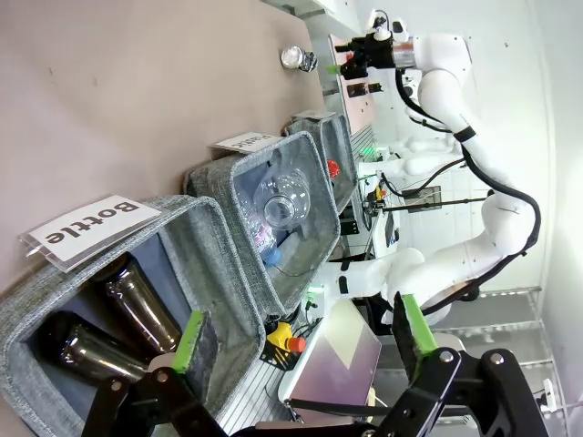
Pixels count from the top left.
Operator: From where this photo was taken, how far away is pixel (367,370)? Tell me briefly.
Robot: Close to 1.21 m.
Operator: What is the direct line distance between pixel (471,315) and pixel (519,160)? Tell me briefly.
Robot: They're about 1.85 m apart.
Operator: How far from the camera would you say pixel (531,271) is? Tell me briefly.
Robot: About 3.06 m.
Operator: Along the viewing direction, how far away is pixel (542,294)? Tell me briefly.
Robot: Roughly 3.10 m.
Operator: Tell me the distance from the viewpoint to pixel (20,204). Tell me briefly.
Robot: It's about 0.22 m away.
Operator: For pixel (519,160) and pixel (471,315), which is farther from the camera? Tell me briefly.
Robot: Pixel (471,315) is more distant.
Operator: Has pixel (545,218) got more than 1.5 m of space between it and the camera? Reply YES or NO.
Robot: YES
